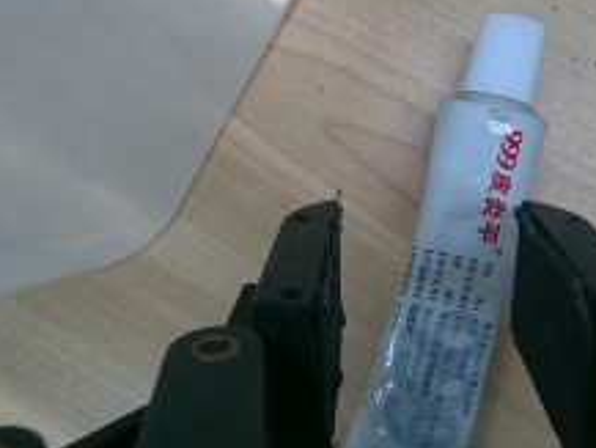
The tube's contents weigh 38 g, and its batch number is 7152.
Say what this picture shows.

A white tube with red and dark printing lies on a wooden surface between two black gripper jaws, with a translucent sheet-like object at the upper left.

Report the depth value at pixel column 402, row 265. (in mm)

About 132 mm.

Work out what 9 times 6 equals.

9 times 6 equals 54.

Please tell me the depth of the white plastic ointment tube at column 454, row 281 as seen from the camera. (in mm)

About 94 mm.

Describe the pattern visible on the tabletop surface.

light wood grain

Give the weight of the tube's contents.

The tube's contents weigh 38 g.

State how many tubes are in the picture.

There is one tube.

